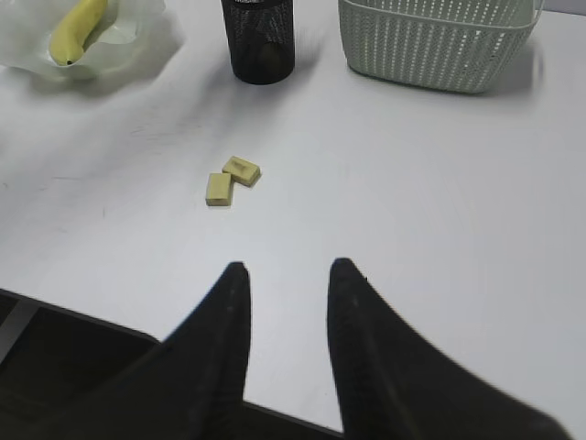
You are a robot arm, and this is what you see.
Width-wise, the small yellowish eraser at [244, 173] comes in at 0.022 metres.
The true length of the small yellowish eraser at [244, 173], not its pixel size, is 0.032 metres.
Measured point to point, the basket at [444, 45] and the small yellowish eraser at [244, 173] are 0.227 metres apart.
